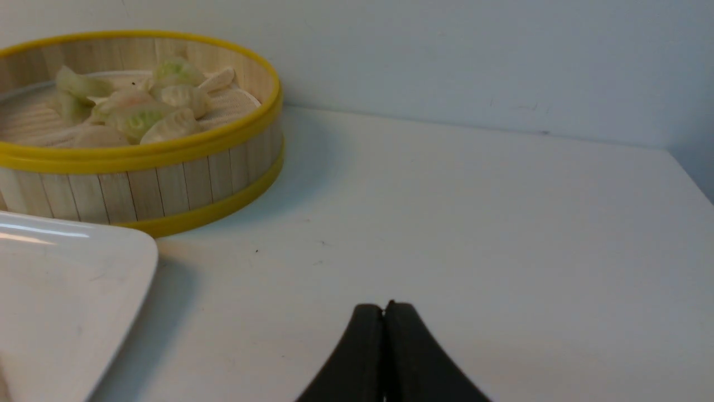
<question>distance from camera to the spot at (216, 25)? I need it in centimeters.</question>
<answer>54.5cm</answer>
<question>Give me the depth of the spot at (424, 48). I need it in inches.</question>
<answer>20.9in</answer>
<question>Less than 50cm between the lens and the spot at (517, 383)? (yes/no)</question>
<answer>yes</answer>
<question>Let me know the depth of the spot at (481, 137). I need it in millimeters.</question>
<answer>553mm</answer>
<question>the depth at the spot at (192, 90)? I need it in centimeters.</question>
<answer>47.4cm</answer>
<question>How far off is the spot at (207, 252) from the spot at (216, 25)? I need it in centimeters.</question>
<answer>29.2cm</answer>
